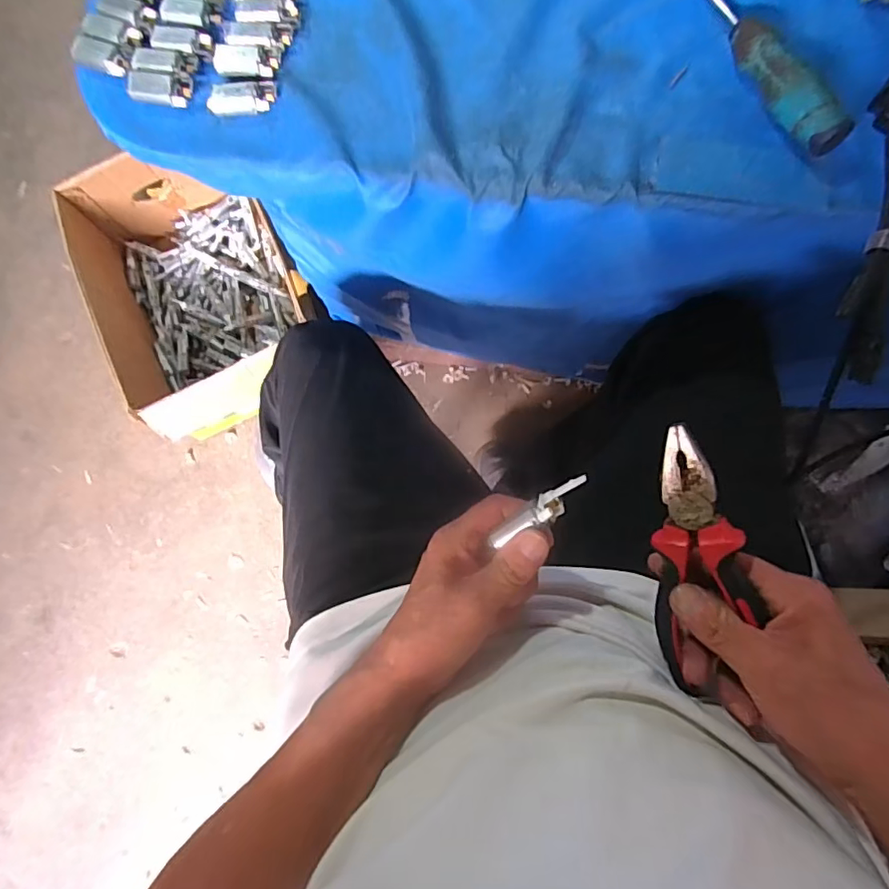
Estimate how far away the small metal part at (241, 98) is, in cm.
39.1
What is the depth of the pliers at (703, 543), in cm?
29.2
